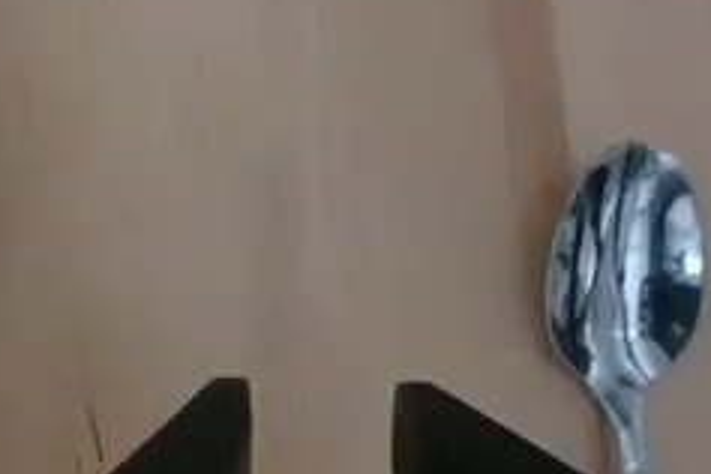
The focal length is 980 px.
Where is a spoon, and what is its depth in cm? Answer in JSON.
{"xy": [631, 256], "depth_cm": 19.3}
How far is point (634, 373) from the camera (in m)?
0.197
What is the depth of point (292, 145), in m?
0.202
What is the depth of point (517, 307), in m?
0.204
